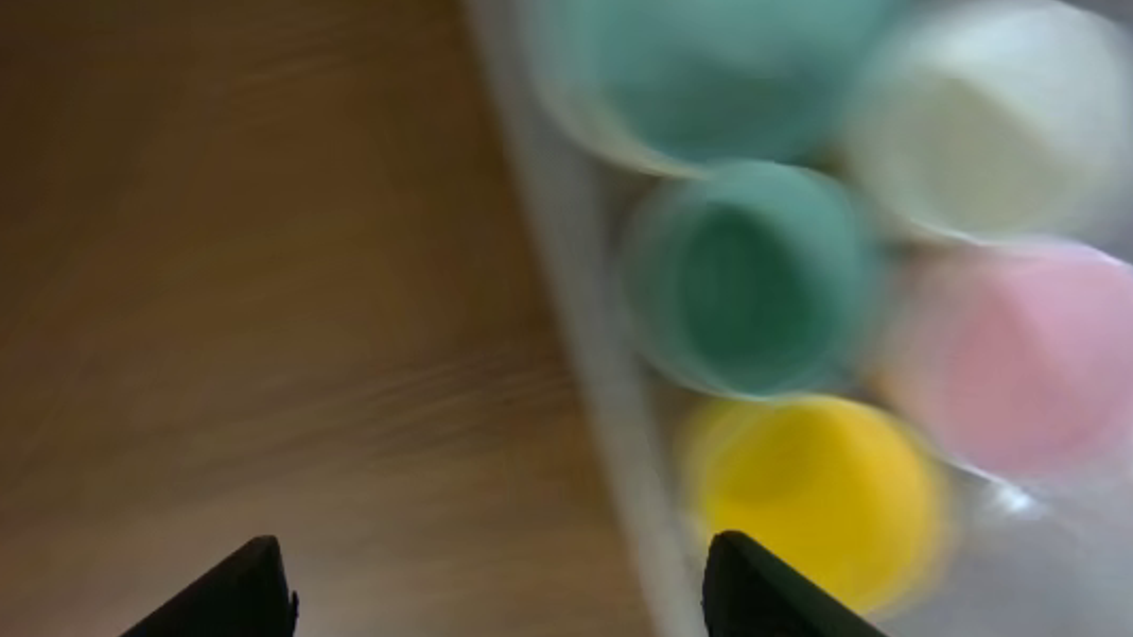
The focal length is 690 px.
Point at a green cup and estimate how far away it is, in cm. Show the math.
Location: (769, 209)
Edges: (751, 162), (751, 396)
Apparent size = 396 − 162 = 234 px
Real size ≈ 8.3 cm
Depth = focal length × real size / apparent size = 690 × 8.3 / 234 = 24.5 cm
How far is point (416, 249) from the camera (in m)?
0.325
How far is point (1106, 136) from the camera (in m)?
0.219
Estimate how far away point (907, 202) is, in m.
0.220
